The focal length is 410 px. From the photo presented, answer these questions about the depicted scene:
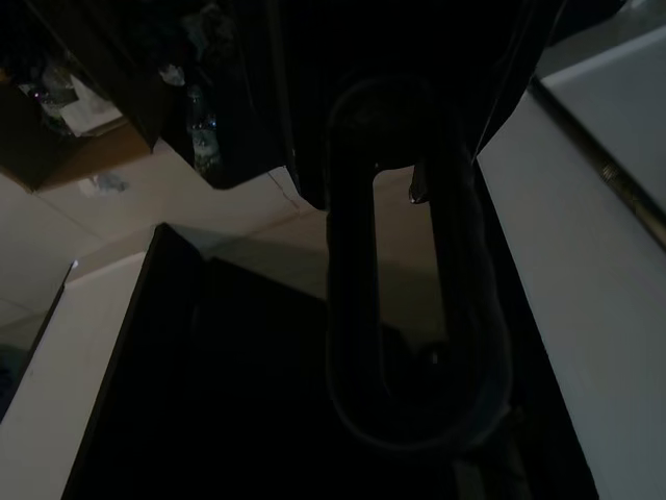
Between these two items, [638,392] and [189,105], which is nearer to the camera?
[638,392]

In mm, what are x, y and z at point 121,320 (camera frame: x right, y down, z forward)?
(-474, 140, 909)

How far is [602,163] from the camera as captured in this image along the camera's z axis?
1.951ft

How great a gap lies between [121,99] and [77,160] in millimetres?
223

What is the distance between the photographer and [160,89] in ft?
2.433

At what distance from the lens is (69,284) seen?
3.610 feet

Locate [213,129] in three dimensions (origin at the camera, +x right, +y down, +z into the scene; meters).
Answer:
(-0.244, -0.260, 0.831)

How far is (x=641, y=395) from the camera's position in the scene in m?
0.432

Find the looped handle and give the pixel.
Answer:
(402, 271)

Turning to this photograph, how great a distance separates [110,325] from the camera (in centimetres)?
91.1

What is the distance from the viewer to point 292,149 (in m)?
0.070

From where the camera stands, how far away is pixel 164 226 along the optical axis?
41.40 inches

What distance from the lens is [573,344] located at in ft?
1.604

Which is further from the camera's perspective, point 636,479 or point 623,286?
point 623,286

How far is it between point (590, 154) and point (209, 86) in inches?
26.16

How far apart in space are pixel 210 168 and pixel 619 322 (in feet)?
2.575

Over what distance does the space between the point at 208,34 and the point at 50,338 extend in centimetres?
81.1
